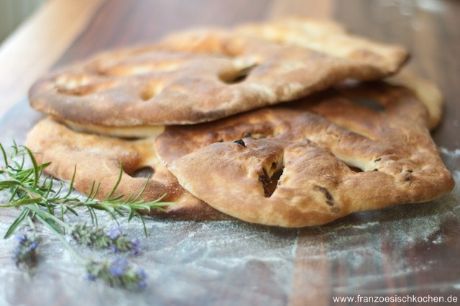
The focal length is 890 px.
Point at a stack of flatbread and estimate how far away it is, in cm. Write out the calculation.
Location: (247, 124)
Endpoints: (31, 104), (428, 130)
Span in the image = √((428 − 31)² + (130 − 104)²) = 398 px
Physical span ≈ 25.0 cm
Depth = focal length × physical span / span in the image = 890 × 25.0 / 398 = 55.9 cm
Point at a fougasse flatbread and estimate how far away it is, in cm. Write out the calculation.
Location: (210, 74)
Endpoints: (32, 103), (406, 51)
Span in the image = √((406 − 32)² + (103 − 51)²) = 378 px
Physical span ≈ 25.5 cm
Depth = focal length × physical span / span in the image = 890 × 25.5 / 378 = 60.0 cm
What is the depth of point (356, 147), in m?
0.538
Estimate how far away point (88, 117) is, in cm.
56.1
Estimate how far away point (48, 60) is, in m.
0.732
